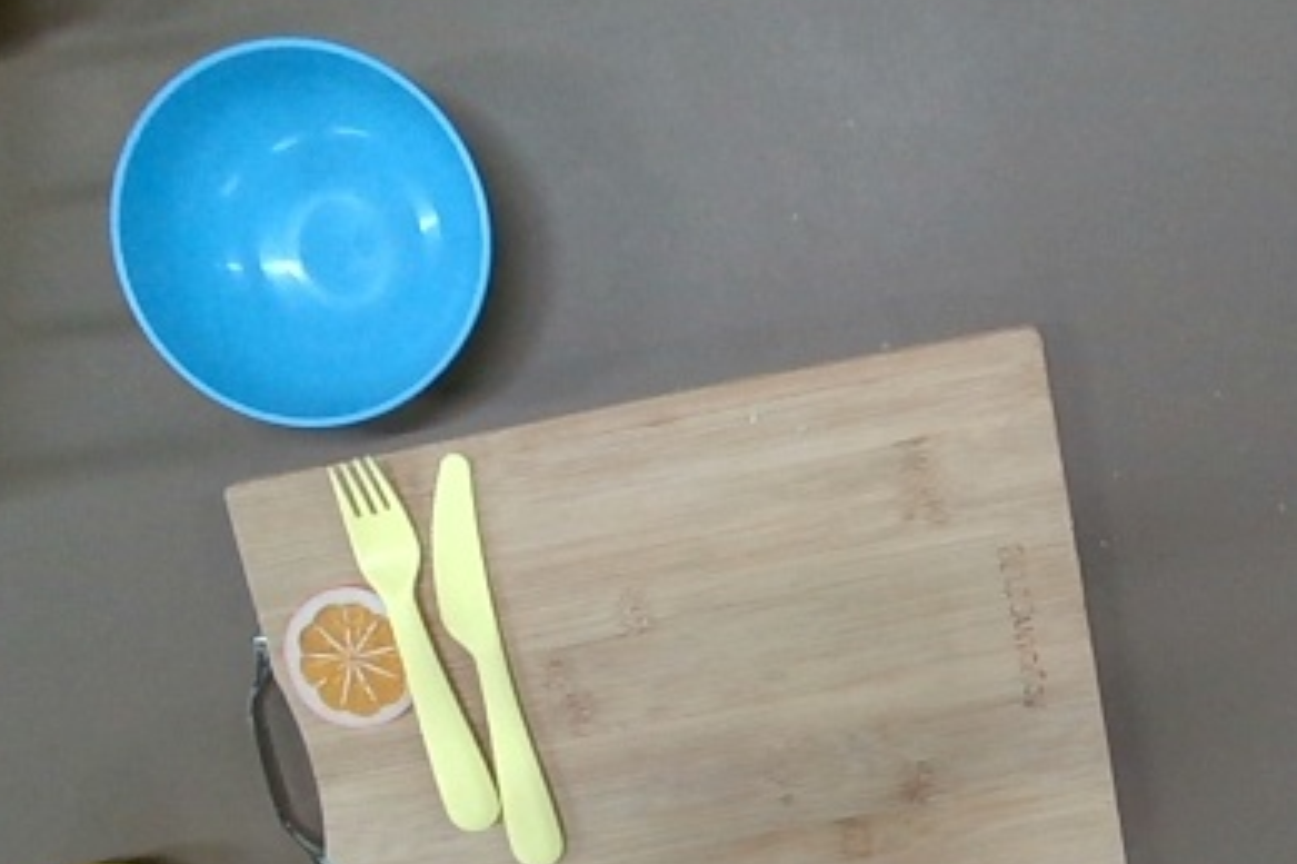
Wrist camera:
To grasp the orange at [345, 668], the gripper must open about 4.6 cm.
